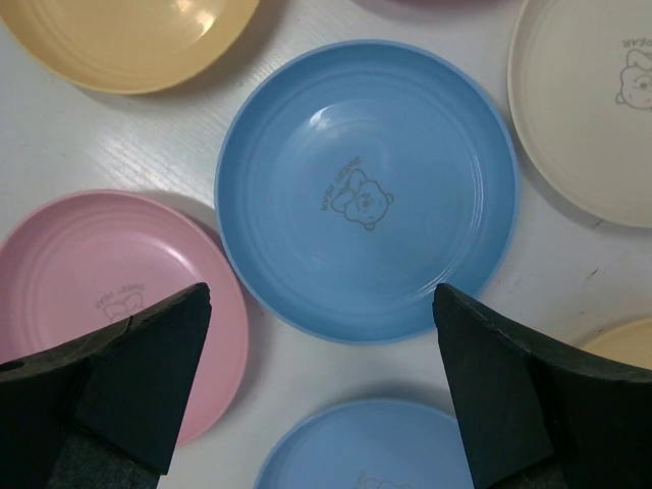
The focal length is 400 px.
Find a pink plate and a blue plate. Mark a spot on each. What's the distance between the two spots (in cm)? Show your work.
Pink plate: pixel (98, 255), depth: about 30.1 cm
Blue plate: pixel (365, 185), depth: about 28.2 cm
Offset across the image: about 20.7 cm
Depth offset = 30.1 - 28.2 = 1.9 cm
Straight-line distance = sqrt(offset across the image^2 + depth offset^2) = sqrt(20.7^2 + 1.9^2) = 20.8 cm
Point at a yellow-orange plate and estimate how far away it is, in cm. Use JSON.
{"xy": [116, 46], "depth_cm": 28.3}
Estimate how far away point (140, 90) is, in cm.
26.3
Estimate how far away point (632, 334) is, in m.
0.269
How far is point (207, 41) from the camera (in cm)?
27.4
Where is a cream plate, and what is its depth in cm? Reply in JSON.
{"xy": [581, 58], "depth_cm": 26.2}
